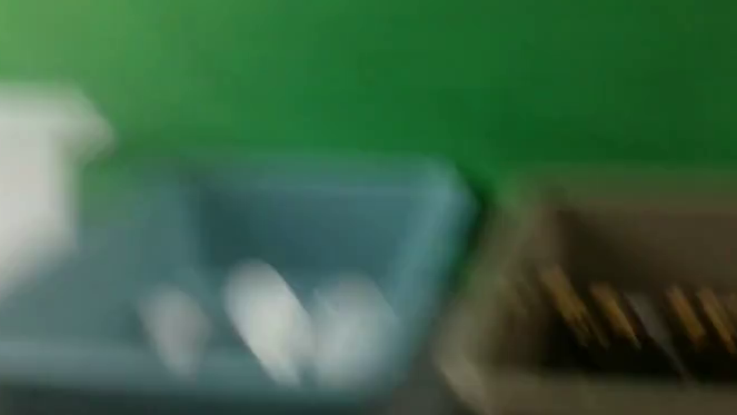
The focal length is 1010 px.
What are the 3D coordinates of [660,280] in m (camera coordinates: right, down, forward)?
(0.188, 0.047, 0.635)

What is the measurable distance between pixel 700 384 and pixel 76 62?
18.64 inches

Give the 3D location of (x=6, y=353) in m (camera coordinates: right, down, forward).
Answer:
(-0.162, 0.066, 0.466)

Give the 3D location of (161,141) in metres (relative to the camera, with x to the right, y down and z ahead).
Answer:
(-0.145, -0.046, 0.731)

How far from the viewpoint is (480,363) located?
44.8cm

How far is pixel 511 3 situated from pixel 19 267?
0.33 metres

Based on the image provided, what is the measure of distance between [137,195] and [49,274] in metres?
0.11

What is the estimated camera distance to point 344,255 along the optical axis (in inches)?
27.56

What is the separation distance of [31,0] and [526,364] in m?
0.43

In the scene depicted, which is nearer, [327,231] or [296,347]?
[296,347]

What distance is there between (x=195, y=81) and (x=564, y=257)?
0.915ft

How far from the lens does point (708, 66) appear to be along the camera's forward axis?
0.61 meters

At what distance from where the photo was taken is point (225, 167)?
71.2 centimetres

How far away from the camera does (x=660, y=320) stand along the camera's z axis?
0.58m

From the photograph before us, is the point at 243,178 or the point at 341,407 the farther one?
the point at 243,178

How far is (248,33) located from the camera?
686 mm

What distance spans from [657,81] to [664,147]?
0.143 feet

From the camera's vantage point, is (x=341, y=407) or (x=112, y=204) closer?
(x=341, y=407)

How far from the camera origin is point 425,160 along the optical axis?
685 mm

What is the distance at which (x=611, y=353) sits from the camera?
552 mm

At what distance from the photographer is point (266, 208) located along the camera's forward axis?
2.312ft
